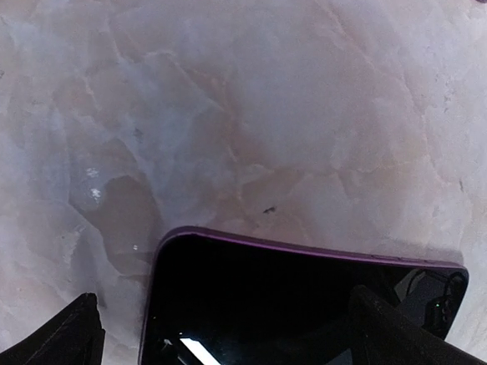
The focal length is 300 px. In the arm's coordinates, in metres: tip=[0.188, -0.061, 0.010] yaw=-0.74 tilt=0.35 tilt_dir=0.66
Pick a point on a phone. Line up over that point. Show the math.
Phone: at (237, 300)
Going straight down, the gripper lands at: (223, 305)
Offset right in the picture ≈ 0.005 m
Offset up in the picture ≈ 0.002 m
Picture right, in the arm's axes = (cos(yaw), sin(yaw)) = (cos(-0.74), sin(-0.74)) = (0.738, -0.674)
Picture up, in the arm's axes = (-sin(yaw), cos(yaw)) = (0.674, 0.738)
Move = offset right × picture right + offset up × picture up = 0.005 × (0.738, -0.674) + 0.002 × (0.674, 0.738) = (0.005, -0.002) m
Target = tip + move = (0.188, -0.061) + (0.005, -0.002) = (0.193, -0.063) m
Length of the move = √(0.005² + (-0.002)²) = 0.005 m
Lined up to begin with (within 0.02 m)? 0.005 < 0.02, so yes
